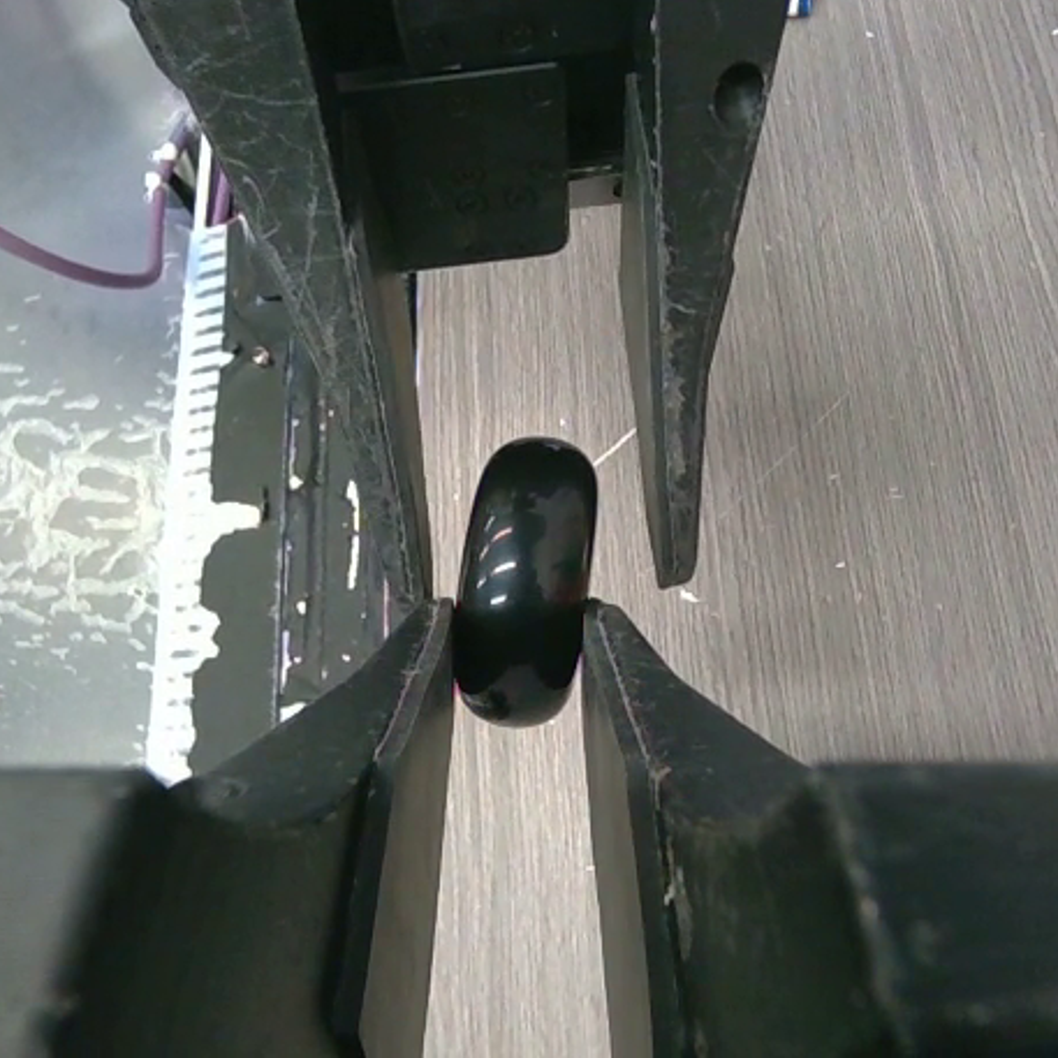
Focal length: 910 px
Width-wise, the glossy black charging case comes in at 20 millimeters.
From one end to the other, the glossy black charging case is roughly 47 millimeters.
